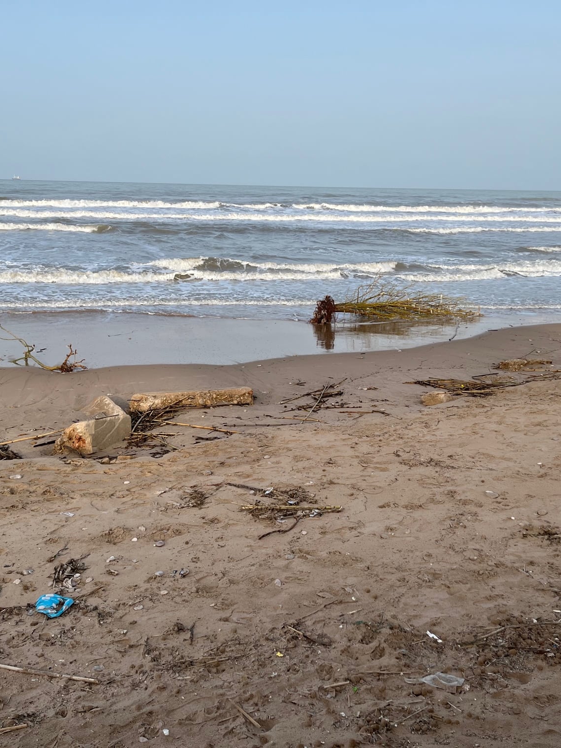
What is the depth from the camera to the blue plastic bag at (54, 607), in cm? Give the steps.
Edge pixels: (35, 603), (74, 603)
Physical size across the view ≈ 17.4 cm
Size in pixels = 74 − 35 = 39 px
Focal length ≈ 620 px
Distance from the camera = focal length × physical size / size in pixels = 620 × 17.4 / 39 = 276.6 cm
